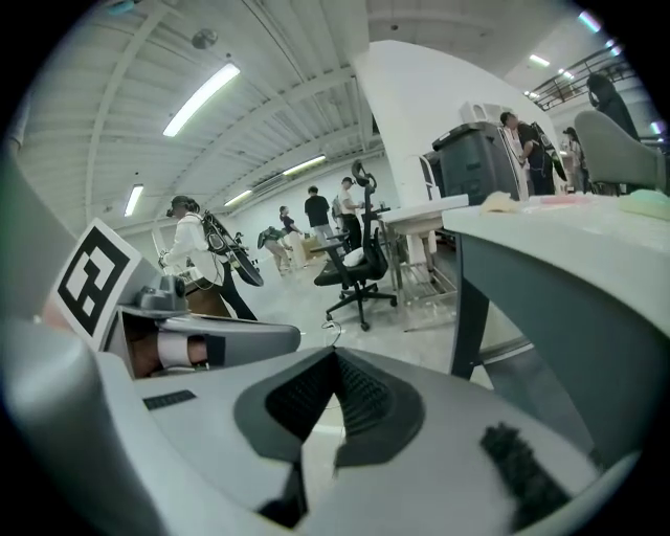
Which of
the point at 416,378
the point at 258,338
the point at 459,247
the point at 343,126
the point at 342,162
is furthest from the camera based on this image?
the point at 342,162

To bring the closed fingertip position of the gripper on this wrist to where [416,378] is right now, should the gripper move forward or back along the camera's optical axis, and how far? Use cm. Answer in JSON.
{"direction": "back", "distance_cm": 4.5}

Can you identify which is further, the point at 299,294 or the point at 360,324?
the point at 299,294

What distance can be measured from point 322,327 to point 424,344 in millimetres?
825

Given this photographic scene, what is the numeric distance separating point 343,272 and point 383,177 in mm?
4021

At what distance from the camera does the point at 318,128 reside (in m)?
2.558

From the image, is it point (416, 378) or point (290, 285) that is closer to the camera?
point (416, 378)

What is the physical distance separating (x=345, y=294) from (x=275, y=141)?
334.5cm

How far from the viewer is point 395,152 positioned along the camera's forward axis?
48.21 inches

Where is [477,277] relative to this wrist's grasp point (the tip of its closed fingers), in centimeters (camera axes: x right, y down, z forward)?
(20.4, -4.1, 7.2)

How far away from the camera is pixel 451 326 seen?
34.63 inches

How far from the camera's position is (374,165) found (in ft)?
12.602

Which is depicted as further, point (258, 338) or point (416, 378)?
point (258, 338)

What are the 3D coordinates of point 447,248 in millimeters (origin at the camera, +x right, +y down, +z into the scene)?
(1087, -209, 1376)

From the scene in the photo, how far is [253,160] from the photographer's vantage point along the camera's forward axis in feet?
9.749

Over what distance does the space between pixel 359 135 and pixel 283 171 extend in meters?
2.181

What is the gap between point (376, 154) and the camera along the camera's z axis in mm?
3667

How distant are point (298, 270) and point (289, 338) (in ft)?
11.684

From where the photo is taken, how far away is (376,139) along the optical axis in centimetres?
311.8

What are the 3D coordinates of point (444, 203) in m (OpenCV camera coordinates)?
(0.544, -0.339, 0.683)

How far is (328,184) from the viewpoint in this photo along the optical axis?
162.20 inches

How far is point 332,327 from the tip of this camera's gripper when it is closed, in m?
1.267

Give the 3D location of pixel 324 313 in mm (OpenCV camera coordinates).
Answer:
(-142, 442, 1544)

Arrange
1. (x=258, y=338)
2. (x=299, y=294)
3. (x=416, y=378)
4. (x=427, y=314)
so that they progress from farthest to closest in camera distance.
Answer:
(x=299, y=294)
(x=427, y=314)
(x=258, y=338)
(x=416, y=378)

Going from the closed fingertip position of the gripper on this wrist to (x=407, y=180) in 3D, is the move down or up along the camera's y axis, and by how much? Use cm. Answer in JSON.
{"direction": "up", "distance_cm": 87.2}

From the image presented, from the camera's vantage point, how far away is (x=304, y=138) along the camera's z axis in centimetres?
282.9

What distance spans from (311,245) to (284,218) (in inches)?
45.63
